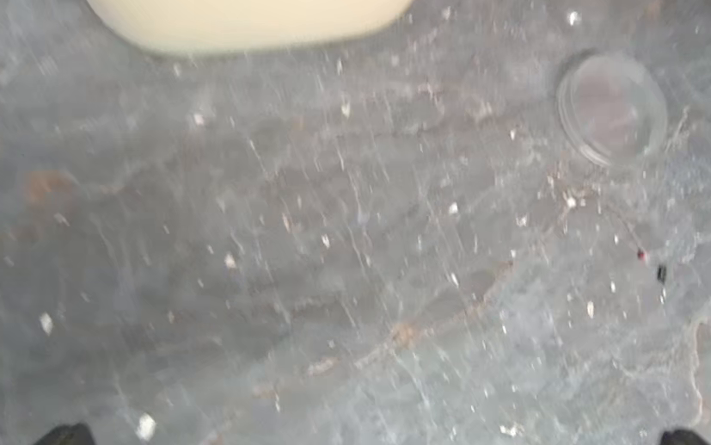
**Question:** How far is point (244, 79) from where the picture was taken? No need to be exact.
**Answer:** 30 centimeters

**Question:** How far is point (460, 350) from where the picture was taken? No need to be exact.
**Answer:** 29 centimeters

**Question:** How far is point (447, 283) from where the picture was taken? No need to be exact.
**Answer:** 30 centimeters

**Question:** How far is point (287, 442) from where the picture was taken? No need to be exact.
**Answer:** 27 centimeters

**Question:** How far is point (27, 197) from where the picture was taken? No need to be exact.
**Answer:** 27 centimeters

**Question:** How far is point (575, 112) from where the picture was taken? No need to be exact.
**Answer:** 34 centimeters

